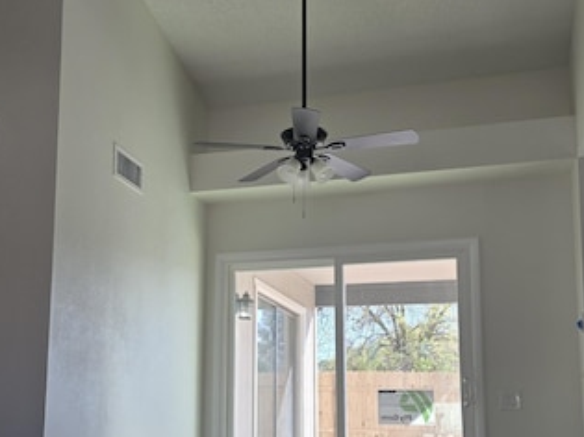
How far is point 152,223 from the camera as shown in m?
5.10

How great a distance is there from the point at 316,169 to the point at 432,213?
1.55 metres

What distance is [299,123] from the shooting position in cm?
421

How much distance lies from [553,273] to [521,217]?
45cm

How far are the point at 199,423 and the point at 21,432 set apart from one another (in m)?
2.22

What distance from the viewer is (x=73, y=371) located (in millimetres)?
3900

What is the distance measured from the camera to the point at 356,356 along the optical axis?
5676 millimetres

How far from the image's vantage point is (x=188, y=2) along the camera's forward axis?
521 cm

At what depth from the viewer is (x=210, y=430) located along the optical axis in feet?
18.7

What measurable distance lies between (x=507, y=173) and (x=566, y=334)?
117 cm

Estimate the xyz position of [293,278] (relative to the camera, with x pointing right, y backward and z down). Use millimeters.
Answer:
(11, -6041, 478)

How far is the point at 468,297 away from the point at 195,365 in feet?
6.73

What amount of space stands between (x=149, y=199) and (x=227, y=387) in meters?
1.65

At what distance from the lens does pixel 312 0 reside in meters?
5.13

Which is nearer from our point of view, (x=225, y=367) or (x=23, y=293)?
(x=23, y=293)

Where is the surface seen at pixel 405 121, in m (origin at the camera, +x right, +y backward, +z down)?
(0.82, -5.82, -0.70)

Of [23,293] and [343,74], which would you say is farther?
[343,74]

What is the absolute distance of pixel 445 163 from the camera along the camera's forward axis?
17.9 ft

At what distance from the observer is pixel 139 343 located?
4737mm

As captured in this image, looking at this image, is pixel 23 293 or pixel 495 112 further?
pixel 495 112

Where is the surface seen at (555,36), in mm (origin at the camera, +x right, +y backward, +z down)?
(1751, -5460, -1201)
